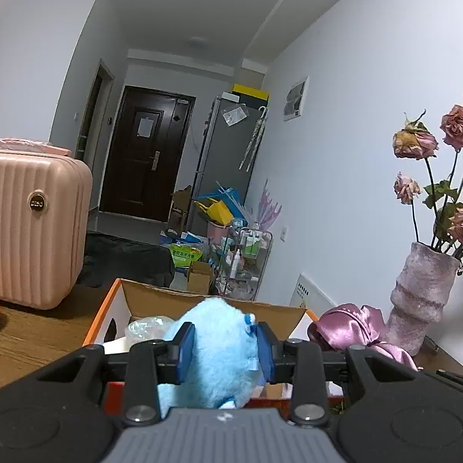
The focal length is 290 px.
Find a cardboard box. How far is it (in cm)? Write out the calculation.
Location: (198, 273)
Edges: (187, 275), (211, 280)
Apparent size = √((211 - 187)² + (280 - 275)²) = 25 px
True size ≈ 18.2 cm
Distance = focal length · true size / apparent size = 290 · 18.2 / 25 = 211.1 cm
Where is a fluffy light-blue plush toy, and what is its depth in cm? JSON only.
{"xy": [224, 372], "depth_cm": 12.7}
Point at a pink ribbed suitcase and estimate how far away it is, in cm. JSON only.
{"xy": [5, 215], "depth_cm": 31.8}
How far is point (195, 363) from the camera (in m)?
0.13
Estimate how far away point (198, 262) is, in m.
2.42
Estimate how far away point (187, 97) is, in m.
4.09
